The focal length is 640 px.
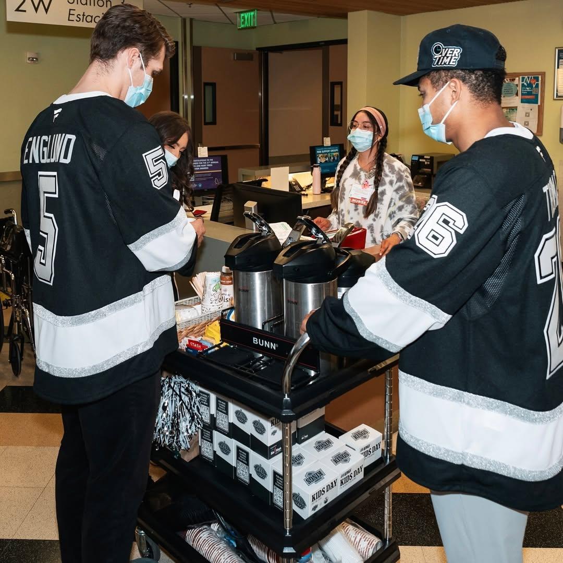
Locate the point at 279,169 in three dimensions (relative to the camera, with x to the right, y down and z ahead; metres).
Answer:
(-0.02, -0.96, 5.49)

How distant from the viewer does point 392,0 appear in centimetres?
611

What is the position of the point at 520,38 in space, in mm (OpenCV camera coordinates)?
(2299, -2331, 6188)

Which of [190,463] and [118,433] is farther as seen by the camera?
[190,463]

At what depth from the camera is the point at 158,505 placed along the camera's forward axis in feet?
7.43

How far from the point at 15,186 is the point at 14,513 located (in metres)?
4.70

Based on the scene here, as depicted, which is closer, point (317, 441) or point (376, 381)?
point (317, 441)

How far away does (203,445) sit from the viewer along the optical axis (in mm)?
2082

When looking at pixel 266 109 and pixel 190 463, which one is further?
pixel 266 109

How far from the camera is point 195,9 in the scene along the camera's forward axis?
23.9ft

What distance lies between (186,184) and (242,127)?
6.10m

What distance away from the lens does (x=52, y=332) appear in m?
1.64

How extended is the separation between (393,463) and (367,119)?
209 centimetres

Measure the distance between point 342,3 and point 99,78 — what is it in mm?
5288

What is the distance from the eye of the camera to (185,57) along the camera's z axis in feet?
26.7

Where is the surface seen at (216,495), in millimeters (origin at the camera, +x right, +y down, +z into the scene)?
(-193, 636, 1914)

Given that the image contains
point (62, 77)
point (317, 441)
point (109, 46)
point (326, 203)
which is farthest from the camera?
point (62, 77)

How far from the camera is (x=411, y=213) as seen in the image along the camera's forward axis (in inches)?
130

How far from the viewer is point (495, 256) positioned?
4.10ft

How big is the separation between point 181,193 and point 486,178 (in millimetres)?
2052

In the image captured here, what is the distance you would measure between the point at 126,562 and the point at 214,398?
0.52 meters

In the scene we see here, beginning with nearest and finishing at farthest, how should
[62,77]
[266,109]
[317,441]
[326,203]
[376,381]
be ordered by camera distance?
[317,441] → [376,381] → [326,203] → [62,77] → [266,109]

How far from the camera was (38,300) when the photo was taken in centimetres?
171
